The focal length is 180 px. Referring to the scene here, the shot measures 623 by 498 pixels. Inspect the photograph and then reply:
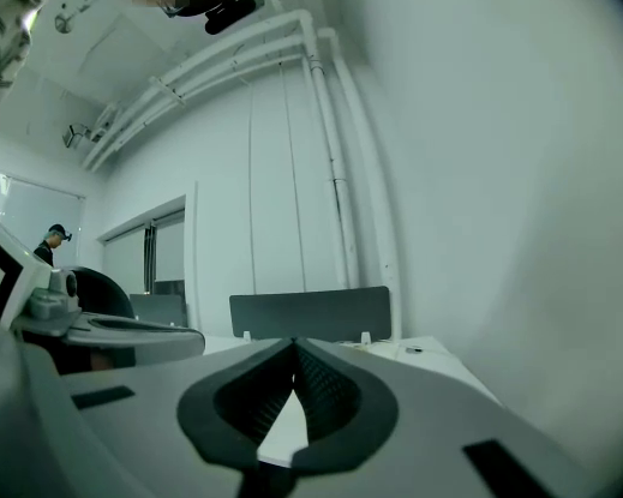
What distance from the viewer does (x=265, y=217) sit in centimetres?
103.9

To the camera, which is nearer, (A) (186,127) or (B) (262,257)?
(B) (262,257)

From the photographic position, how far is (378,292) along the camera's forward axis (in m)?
0.745

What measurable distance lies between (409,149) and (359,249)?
0.634 metres

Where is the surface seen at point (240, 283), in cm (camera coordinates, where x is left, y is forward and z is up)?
(42.2, 103.0, -20.9)

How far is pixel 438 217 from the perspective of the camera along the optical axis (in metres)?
0.730

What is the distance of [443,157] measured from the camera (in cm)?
59.9

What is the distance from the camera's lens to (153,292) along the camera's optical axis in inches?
55.20

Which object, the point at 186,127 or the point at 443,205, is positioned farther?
the point at 186,127

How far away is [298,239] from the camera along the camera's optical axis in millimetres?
985

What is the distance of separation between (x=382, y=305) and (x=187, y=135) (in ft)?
6.567

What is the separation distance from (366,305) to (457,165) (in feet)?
2.127

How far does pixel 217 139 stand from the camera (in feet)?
3.926

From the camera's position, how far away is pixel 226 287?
1.045m

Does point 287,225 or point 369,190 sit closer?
point 369,190

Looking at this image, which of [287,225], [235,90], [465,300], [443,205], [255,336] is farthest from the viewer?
[235,90]

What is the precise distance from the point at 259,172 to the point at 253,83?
3.187ft

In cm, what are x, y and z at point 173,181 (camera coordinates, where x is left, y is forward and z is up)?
(116.3, 125.5, 58.0)

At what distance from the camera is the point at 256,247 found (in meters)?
1.032

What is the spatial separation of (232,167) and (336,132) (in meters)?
0.725

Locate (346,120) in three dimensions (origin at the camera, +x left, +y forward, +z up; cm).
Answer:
(-22.7, 100.0, 80.1)

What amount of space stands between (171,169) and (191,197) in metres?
0.494

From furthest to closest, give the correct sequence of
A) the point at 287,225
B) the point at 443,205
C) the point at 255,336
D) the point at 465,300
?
the point at 287,225, the point at 255,336, the point at 443,205, the point at 465,300
